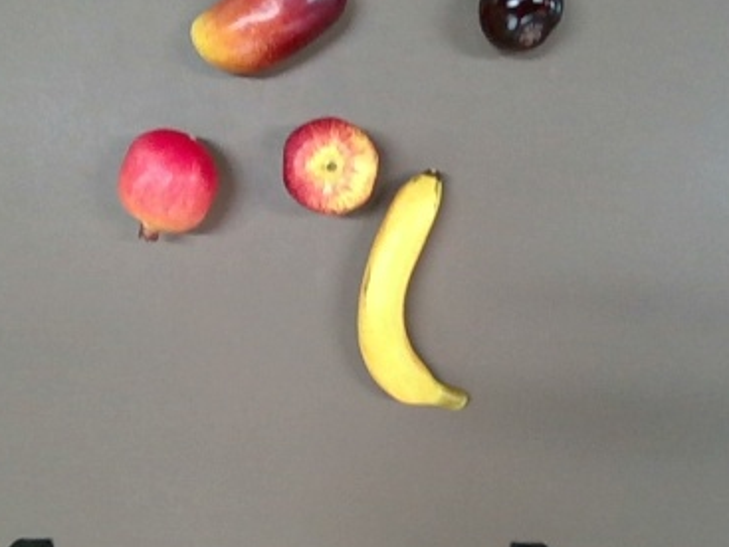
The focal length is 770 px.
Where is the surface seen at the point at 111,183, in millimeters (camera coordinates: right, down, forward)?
(-212, -76, 637)

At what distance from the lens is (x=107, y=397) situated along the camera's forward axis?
2.146 ft

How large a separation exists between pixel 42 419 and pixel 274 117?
0.331 metres

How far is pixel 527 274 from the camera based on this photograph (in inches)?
24.73

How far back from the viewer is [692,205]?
0.616 meters

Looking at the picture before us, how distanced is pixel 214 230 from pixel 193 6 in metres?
0.182

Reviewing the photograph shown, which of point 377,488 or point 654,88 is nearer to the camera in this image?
point 654,88

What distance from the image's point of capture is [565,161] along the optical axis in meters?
0.618

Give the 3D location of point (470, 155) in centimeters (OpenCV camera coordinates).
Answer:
(8.4, -9.4, 62.2)

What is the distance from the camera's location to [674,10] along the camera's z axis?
23.76 inches

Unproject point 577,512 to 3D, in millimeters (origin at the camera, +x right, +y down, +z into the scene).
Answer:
(177, 199, 643)

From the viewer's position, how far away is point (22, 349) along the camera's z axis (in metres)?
0.654

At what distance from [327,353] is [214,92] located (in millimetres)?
235

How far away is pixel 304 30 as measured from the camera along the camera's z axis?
1.892ft

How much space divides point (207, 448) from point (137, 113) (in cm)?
28.9

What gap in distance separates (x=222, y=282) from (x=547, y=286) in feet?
0.876

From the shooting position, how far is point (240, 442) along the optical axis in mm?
652

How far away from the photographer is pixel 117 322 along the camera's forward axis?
0.648 m

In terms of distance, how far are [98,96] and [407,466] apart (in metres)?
0.403
